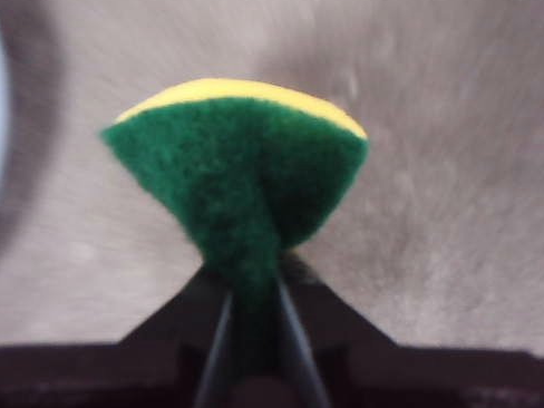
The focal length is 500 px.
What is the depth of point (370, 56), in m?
0.18
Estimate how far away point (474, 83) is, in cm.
18.2
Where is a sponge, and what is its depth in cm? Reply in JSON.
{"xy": [251, 161], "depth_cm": 10.8}
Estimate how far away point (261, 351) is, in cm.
10.4
